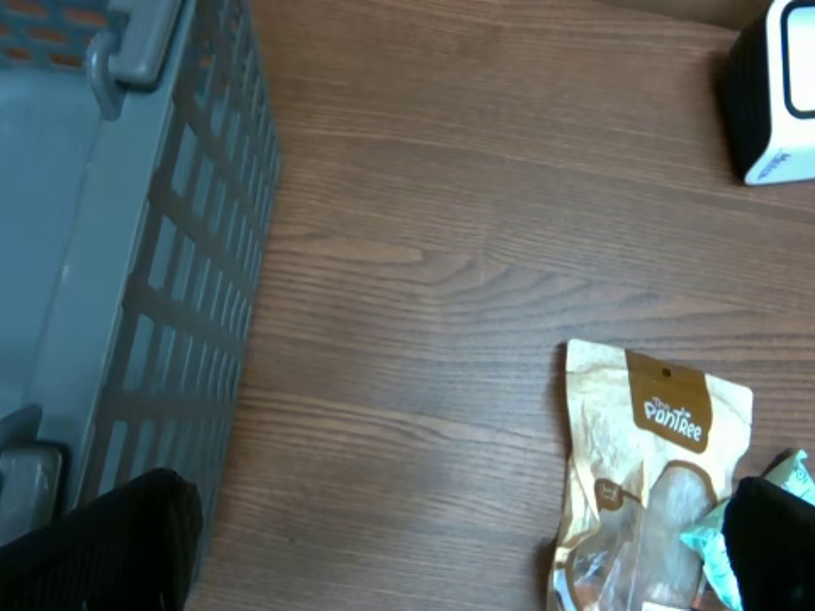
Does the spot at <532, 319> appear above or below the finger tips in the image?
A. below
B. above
B.
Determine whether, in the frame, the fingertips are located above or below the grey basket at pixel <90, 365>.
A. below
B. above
A.
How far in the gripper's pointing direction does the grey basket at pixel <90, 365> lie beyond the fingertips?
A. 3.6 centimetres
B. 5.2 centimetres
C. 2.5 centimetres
A.
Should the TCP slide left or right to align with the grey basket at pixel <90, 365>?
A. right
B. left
B.
